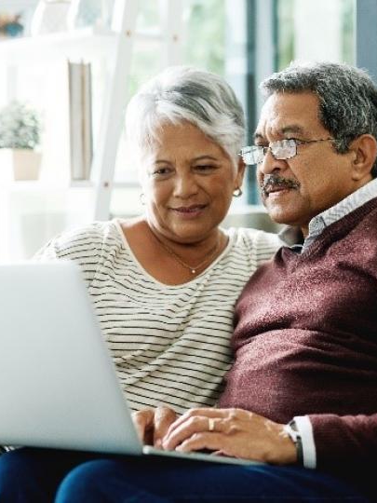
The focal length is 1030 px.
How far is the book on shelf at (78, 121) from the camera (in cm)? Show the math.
Endpoints: (79, 62), (81, 181)
True span ≈ 31.5 cm
Apparent span = √((81 − 79)² + (181 − 62)²) = 119 px
Depth = focal length × true span ÷ apparent span = 1030 × 31.5 ÷ 119 = 272.6 cm
